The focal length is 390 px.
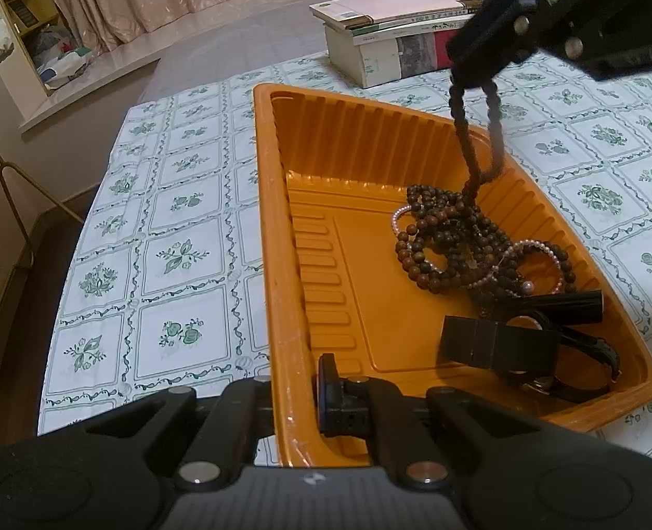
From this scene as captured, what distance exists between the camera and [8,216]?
1148mm

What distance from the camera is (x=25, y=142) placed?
3.850 feet

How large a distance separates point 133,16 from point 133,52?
502mm

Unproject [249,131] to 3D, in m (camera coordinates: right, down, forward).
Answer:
(-0.100, -0.177, 0.486)

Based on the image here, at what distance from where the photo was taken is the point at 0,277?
1.074 metres

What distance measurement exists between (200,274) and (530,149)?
35.8 centimetres

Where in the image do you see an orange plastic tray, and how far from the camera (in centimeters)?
[324, 155], 28.2 centimeters

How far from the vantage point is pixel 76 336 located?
0.306 metres

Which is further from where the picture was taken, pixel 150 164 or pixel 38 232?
pixel 38 232

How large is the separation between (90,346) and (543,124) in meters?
0.536

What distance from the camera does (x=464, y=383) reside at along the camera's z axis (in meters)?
0.191

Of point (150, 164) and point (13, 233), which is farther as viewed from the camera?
point (13, 233)

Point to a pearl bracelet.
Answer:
(540, 259)

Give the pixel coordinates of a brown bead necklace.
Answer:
(475, 145)

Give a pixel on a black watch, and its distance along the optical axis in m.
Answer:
(527,348), 0.163 m

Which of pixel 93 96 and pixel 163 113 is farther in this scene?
pixel 93 96

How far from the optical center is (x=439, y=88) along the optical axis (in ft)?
1.567

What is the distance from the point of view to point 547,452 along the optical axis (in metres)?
0.059

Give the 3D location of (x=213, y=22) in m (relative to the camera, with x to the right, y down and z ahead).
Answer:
(-0.428, -0.945, 1.246)

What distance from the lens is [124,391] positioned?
264 mm

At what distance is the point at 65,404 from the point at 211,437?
286mm
